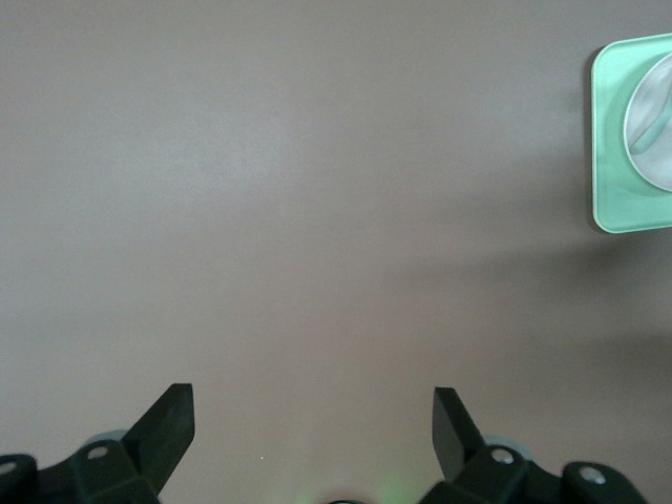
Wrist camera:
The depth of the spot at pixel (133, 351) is 664mm.
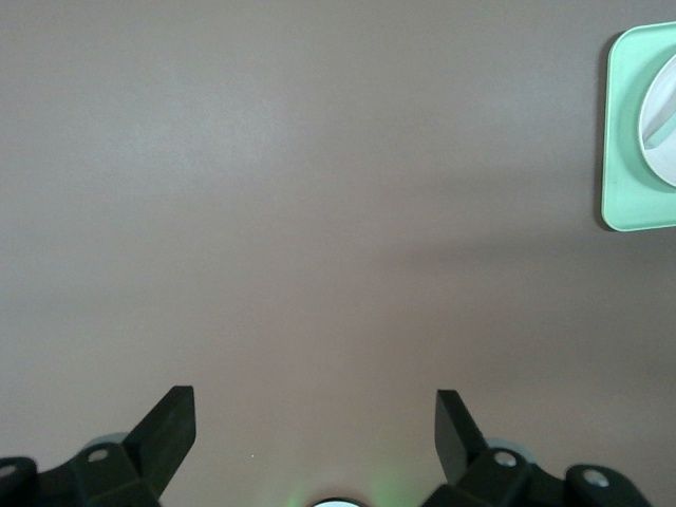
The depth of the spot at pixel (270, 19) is 524mm.
